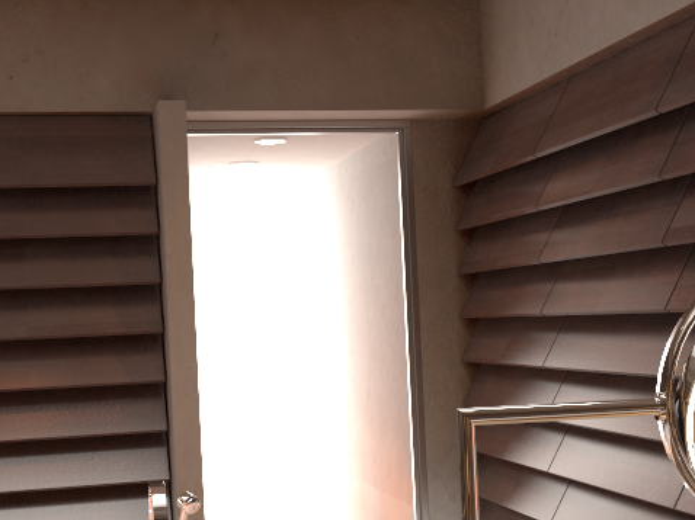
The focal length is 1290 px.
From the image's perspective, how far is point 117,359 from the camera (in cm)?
496

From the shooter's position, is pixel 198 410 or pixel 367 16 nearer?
pixel 198 410

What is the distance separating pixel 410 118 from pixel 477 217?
1.81ft

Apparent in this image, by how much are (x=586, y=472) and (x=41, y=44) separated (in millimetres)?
2593

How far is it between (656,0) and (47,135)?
2401 millimetres

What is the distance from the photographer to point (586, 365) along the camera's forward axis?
166 inches

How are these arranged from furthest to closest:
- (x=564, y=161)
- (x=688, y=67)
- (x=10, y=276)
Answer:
(x=10, y=276) > (x=564, y=161) > (x=688, y=67)

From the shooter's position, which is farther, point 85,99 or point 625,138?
point 85,99

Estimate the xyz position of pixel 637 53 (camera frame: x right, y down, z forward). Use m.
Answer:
(0.92, -0.66, 4.08)

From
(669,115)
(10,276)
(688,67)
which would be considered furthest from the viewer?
(10,276)

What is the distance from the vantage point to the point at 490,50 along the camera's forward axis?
207 inches

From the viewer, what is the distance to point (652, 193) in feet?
12.8

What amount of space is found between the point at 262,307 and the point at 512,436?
3.86ft

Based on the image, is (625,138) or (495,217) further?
(495,217)

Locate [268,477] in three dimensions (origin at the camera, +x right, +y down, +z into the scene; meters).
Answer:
(-0.33, 0.91, 5.37)

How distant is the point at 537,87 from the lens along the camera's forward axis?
16.0 ft

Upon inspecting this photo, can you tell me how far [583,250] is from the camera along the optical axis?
421cm

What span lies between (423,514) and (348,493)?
13.4 inches

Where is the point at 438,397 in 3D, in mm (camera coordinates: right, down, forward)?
(392, 592, 5521)

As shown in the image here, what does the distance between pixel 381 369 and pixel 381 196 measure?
29.2 inches

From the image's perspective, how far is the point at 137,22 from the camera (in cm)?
507

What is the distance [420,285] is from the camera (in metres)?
5.53

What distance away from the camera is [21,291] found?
4.94 meters
